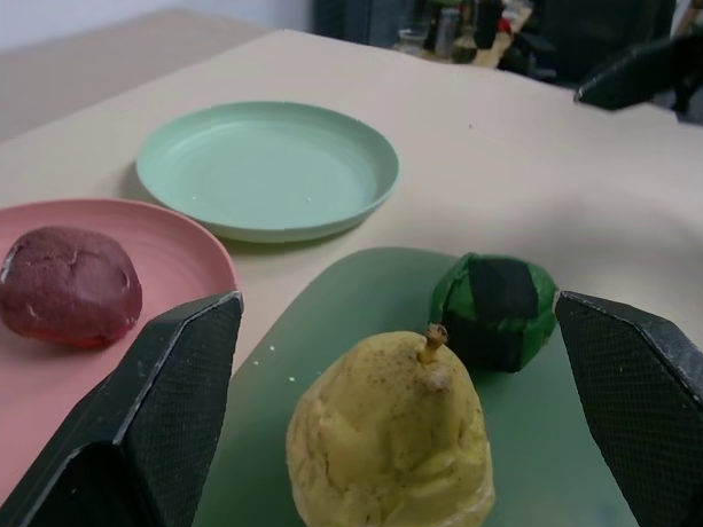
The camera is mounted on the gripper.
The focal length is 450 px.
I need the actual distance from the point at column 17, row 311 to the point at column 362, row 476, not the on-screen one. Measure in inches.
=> 6.8
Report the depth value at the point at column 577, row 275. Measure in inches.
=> 11.9
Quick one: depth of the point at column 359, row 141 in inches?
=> 16.0
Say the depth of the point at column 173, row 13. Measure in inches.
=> 29.6
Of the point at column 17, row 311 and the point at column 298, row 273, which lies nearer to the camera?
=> point at column 17, row 311
